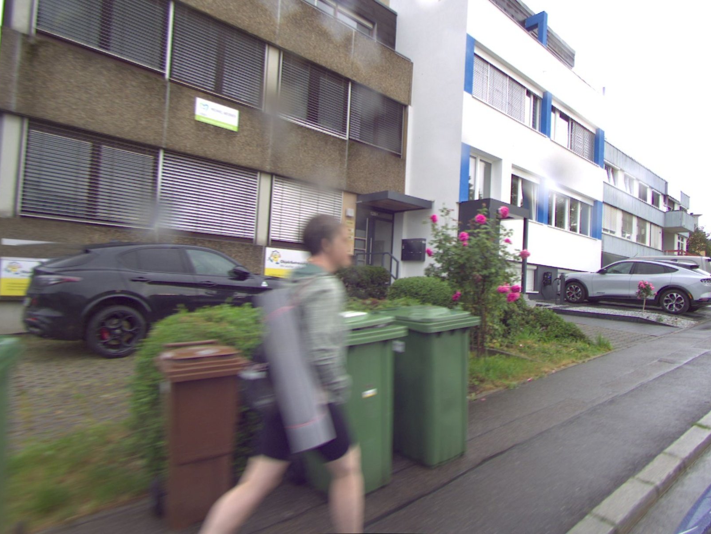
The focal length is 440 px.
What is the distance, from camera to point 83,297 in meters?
6.16

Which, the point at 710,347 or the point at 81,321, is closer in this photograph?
the point at 81,321

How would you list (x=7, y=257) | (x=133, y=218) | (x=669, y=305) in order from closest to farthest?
(x=7, y=257), (x=133, y=218), (x=669, y=305)

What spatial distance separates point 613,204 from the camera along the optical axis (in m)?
29.5

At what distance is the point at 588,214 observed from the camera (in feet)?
64.7

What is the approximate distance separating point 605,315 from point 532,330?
16.8ft

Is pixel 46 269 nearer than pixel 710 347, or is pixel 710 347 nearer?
pixel 46 269

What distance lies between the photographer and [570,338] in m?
7.51

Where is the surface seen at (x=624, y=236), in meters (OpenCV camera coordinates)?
(19.00, -2.05, 30.31)

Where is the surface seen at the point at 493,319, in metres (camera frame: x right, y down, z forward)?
(2.44, 0.88, 7.65)

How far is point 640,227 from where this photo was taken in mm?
32846

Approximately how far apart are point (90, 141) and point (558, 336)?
963cm

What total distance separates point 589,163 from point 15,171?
1945 cm

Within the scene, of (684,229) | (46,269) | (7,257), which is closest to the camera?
(46,269)

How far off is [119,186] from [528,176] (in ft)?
42.5

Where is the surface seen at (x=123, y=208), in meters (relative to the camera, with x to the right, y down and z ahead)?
(-4.81, -1.18, 9.39)

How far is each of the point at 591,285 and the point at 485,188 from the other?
479 centimetres

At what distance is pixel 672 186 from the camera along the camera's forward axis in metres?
37.2

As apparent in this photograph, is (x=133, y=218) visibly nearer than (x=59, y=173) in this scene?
No

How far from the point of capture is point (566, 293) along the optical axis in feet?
49.3

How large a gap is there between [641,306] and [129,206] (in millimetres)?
14898

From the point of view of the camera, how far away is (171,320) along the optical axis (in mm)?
6961

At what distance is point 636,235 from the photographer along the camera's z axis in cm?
3243
